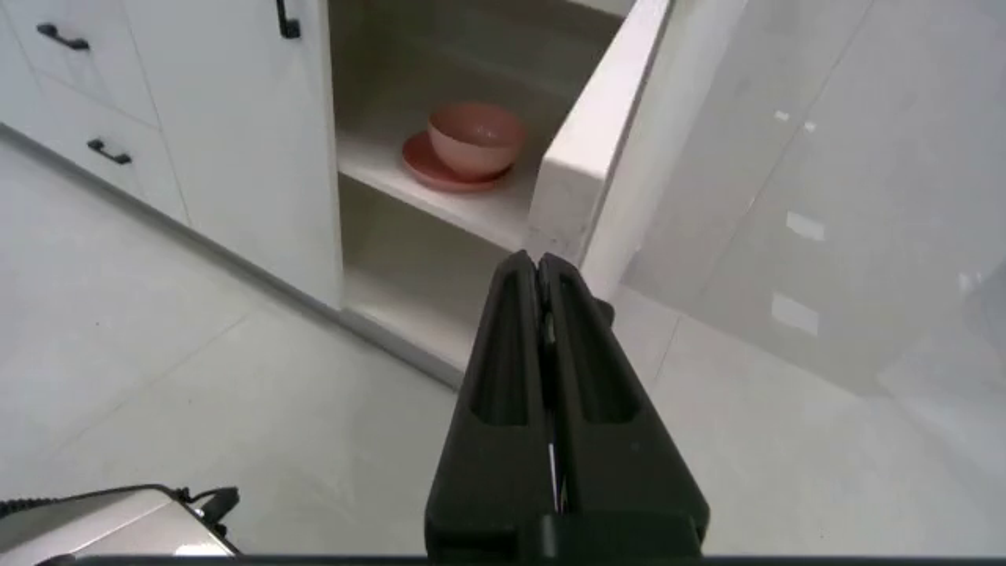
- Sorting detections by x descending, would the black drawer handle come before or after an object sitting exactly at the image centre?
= after
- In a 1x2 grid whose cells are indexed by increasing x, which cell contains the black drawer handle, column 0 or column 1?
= column 0
